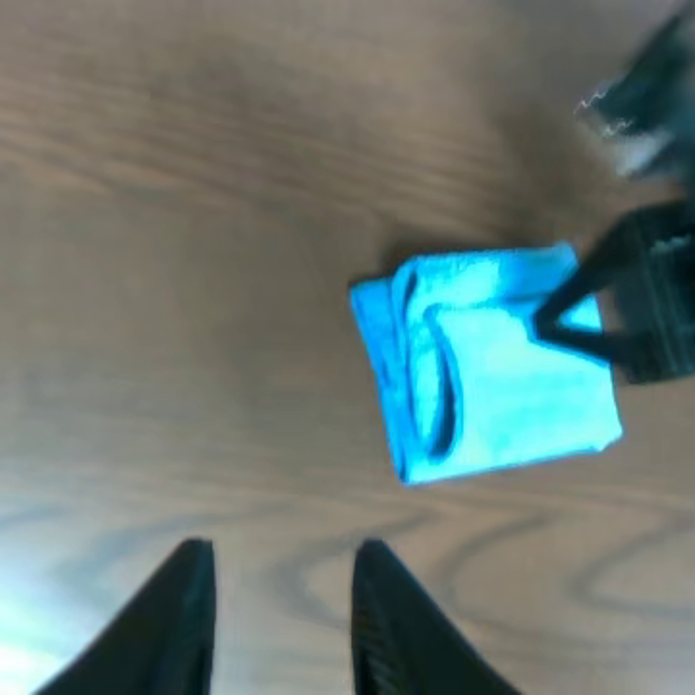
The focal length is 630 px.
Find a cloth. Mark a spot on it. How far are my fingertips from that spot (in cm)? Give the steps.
Where the fingertips would meet: at (272, 570), depth ~ 9.5 cm
Cloth: at (499, 402), depth ~ 36.4 cm
Ahead = object depth - fingertip depth = 36.4 - 9.5 = 26.9 cm
Right of the fingertips ~ 12.9 cm
Down from the fingertips ~ -0.2 cm
Straight-line distance = sqrt(ahead**2 + right**2 + down**2) = sqrt(26.9**2 + 12.9**2 + (-0.2)**2) = 29.8 cm
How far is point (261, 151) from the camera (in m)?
0.398
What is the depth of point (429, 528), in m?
0.378
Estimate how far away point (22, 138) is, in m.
0.363
